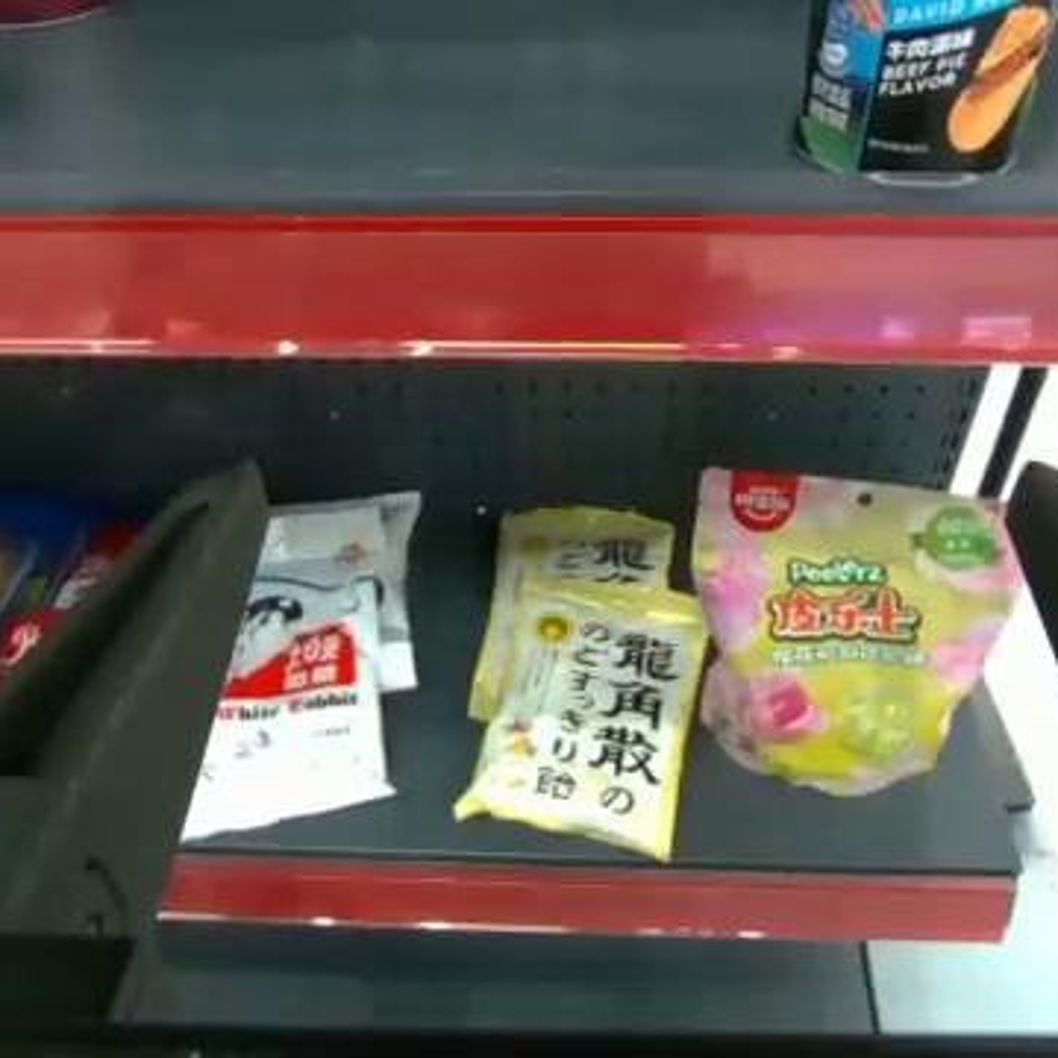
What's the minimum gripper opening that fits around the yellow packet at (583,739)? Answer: 11.5 cm
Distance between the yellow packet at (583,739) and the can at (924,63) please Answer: 44.4 cm
